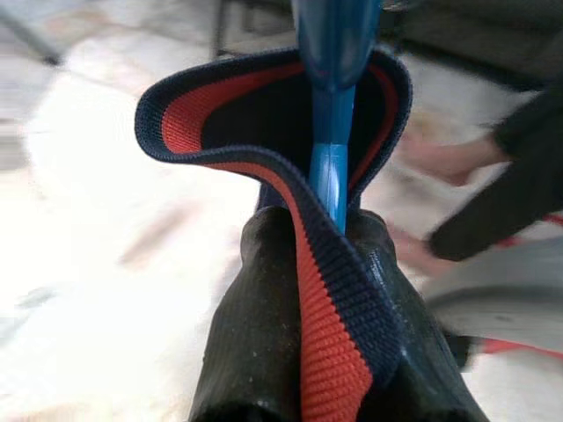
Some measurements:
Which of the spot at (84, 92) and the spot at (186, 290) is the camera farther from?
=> the spot at (84, 92)
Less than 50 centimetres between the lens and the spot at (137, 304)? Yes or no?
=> no
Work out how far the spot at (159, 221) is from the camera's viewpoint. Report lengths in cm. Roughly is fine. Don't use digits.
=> seventy-five centimetres
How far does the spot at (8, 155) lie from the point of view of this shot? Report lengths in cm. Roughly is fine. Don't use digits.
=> seventy-eight centimetres
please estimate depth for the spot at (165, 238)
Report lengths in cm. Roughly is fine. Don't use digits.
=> seventy-four centimetres
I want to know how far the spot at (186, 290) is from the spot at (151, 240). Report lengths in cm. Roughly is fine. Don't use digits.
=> thirteen centimetres
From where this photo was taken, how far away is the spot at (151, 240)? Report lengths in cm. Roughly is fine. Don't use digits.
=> seventy-three centimetres
